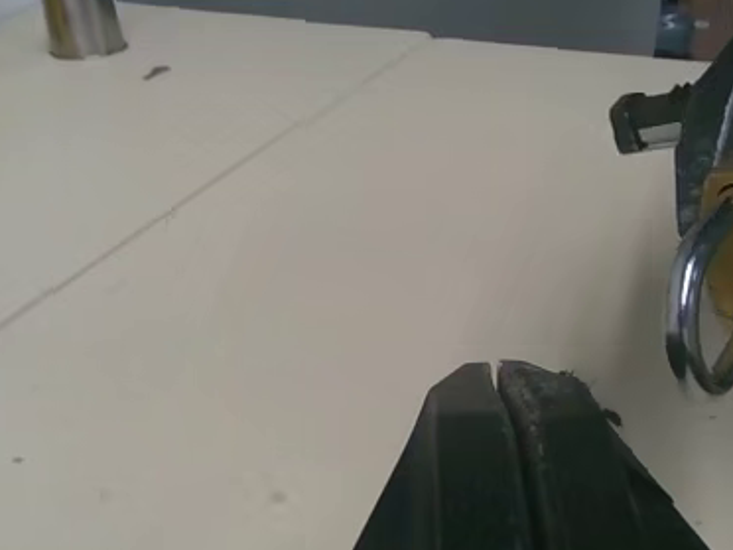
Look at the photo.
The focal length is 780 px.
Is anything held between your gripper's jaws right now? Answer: No, the jaws are closed together with nothing visible between them.
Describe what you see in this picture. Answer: Dark gripper jaws point over a pale, lightly marked surface with a thin line across it, with a brass-coloured padlock and a dark object at the right and part of a shiny metallic cylinder at the top left.
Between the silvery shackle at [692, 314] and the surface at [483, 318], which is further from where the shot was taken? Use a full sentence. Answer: Of the surface at [483, 318] and the silvery shackle at [692, 314], the one sitting further away is the surface at [483, 318].
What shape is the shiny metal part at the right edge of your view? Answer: A curved loop, like a U
